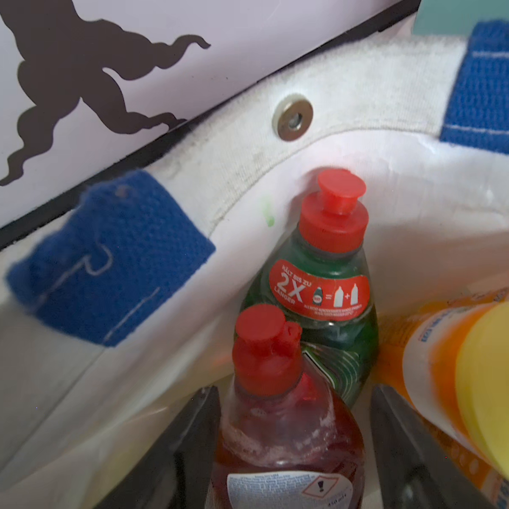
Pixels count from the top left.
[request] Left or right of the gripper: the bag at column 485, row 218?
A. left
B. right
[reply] B
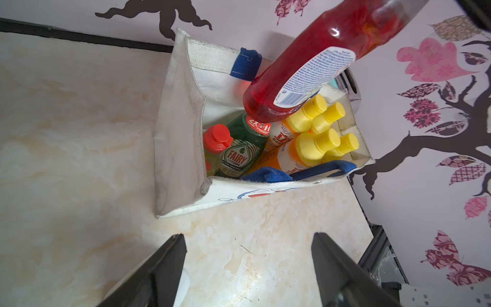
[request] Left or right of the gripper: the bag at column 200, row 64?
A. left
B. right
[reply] A
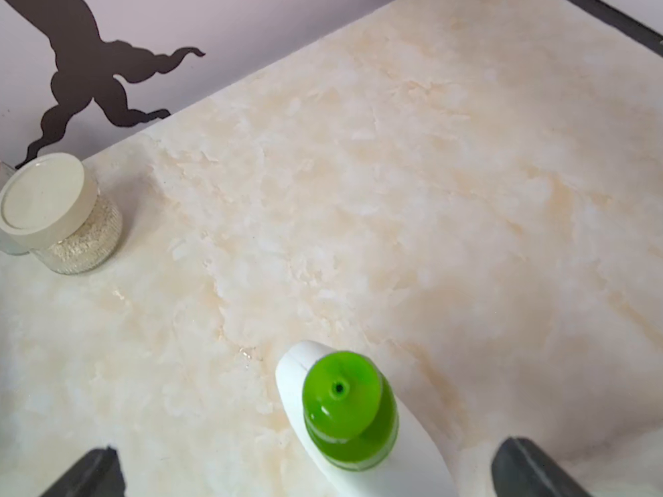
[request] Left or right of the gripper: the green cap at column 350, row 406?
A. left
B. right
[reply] B
